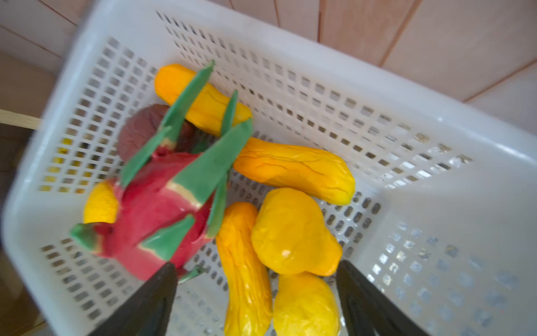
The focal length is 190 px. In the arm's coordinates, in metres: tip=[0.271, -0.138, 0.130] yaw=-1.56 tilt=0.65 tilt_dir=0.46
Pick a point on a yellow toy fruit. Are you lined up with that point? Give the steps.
Yellow toy fruit: pixel (293, 242)
Going straight down, the gripper lands at: (274, 243)
Gap right in the picture ~ 0.014 m
Gap up in the picture ~ 0.001 m
Picture right, in the arm's axes = (cos(yaw), sin(yaw)) = (cos(-1.56), sin(-1.56)) = (0.011, -1.000)
Picture up, in the arm's axes = (-sin(yaw), cos(yaw)) = (1.000, 0.011)
Move = gap right * picture right + gap up * picture up = 0.014 * (0.011, -1.000) + 0.001 * (1.000, 0.011) = (0.001, -0.014) m
Goal = tip + move = (0.271, -0.138) + (0.001, -0.014) = (0.272, -0.152) m
Length of the move = sqrt(0.001**2 + (-0.014)**2) = 0.014 m
Lined up (within 0.02 m)? 0.014 < 0.02, so yes
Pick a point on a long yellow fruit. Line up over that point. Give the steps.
Long yellow fruit: pixel (174, 77)
Going straight down, the gripper lands at: (274, 243)
Gap right in the picture ~ -0.106 m
Gap up in the picture ~ 0.147 m
Picture right, in the arm's axes = (cos(yaw), sin(yaw)) = (cos(-1.56), sin(-1.56)) = (0.011, -1.000)
Picture up, in the arm's axes = (-sin(yaw), cos(yaw)) = (1.000, 0.011)
Move = gap right * picture right + gap up * picture up = -0.106 * (0.011, -1.000) + 0.147 * (1.000, 0.011) = (0.146, 0.108) m
Goal = tip + move = (0.271, -0.138) + (0.146, 0.108) = (0.417, -0.030) m
Length of the move = sqrt(0.146**2 + 0.108**2) = 0.182 m
Lined up before the move (within 0.02 m)? 0.182 >= 0.02, so no
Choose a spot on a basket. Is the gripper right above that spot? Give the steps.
Basket: pixel (435, 229)
Going straight down, the gripper lands at: (274, 243)
Gap right in the picture ~ 0.109 m
Gap up in the picture ~ 0.012 m
Picture right, in the arm's axes = (cos(yaw), sin(yaw)) = (cos(-1.56), sin(-1.56)) = (0.011, -1.000)
Picture up, in the arm's axes = (-sin(yaw), cos(yaw)) = (1.000, 0.011)
Move = gap right * picture right + gap up * picture up = 0.109 * (0.011, -1.000) + 0.012 * (1.000, 0.011) = (0.013, -0.109) m
Goal = tip + move = (0.271, -0.138) + (0.013, -0.109) = (0.284, -0.247) m
Length of the move = sqrt(0.013**2 + (-0.109)**2) = 0.110 m
Lined up (within 0.02 m)? 0.110 >= 0.02, so no
